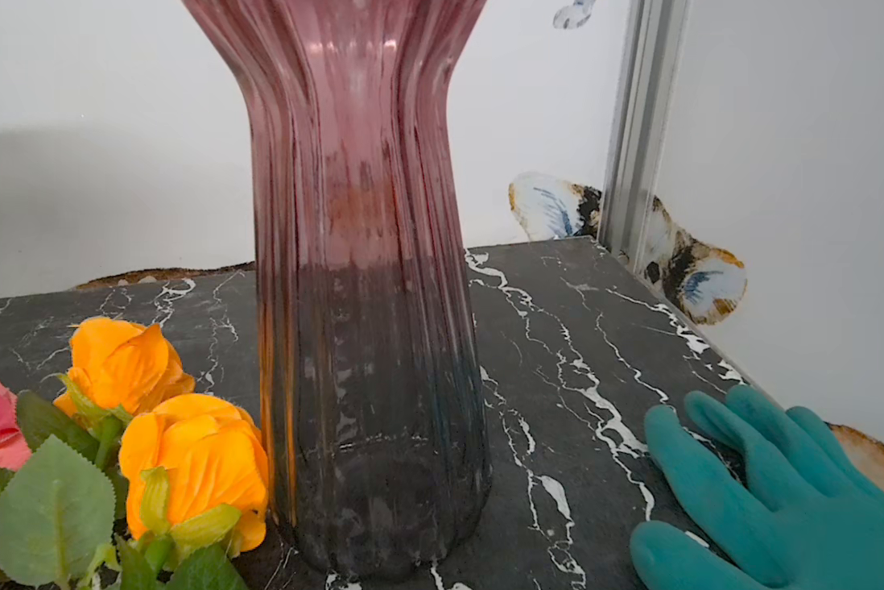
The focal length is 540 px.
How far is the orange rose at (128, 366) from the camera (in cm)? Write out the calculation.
True size ~ 4.6 cm
Endpoints: (122, 411), (134, 324)
Size in pixels = sqrt((134 - 122)**2 + (411 - 324)**2) = 88 px
Distance = focal length * true size / size in pixels = 540 * 4.6 / 88 = 28.2 cm
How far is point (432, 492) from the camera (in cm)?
21.0
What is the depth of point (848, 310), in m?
0.328
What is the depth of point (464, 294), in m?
0.194
